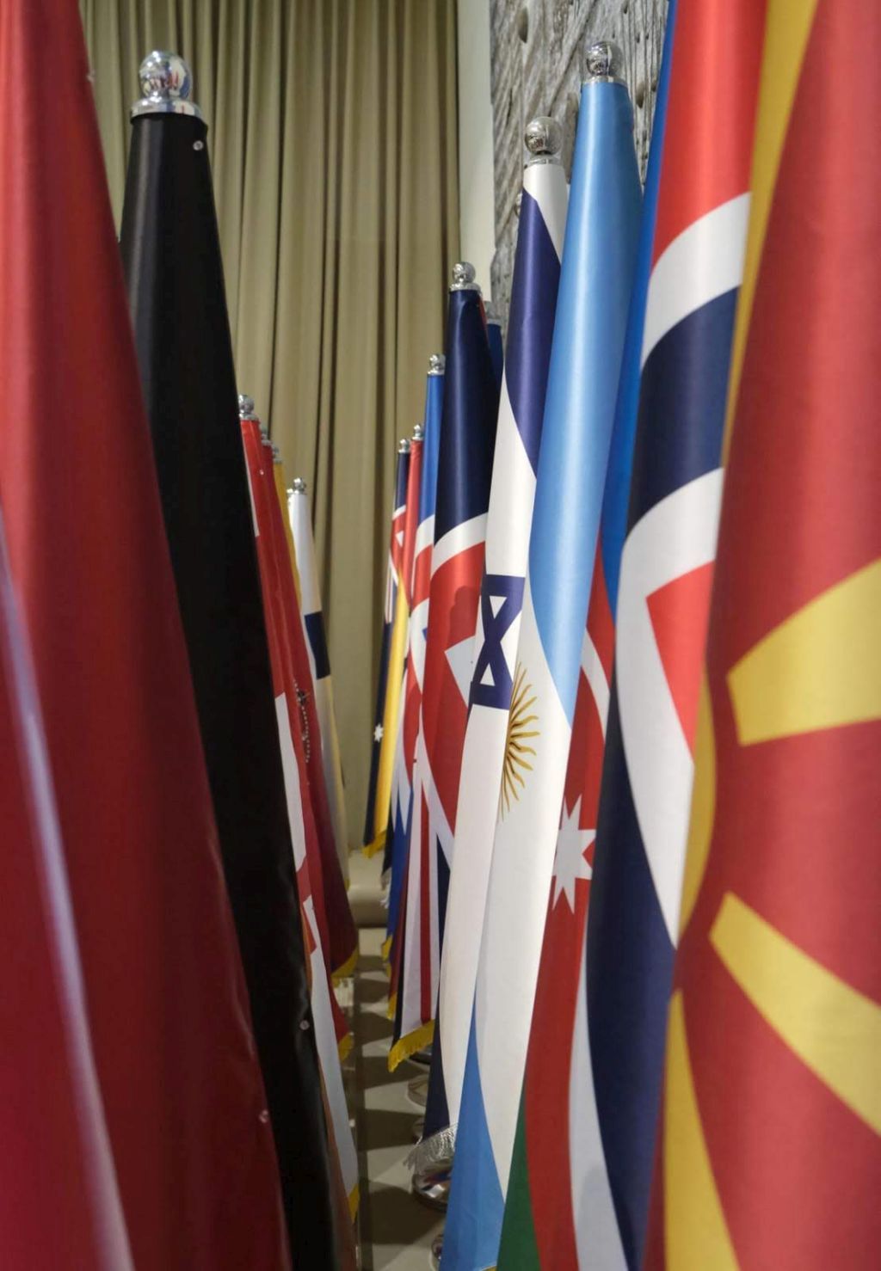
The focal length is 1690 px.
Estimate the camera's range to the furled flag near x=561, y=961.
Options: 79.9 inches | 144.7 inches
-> 79.9 inches
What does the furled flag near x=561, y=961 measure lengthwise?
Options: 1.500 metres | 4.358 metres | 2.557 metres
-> 1.500 metres
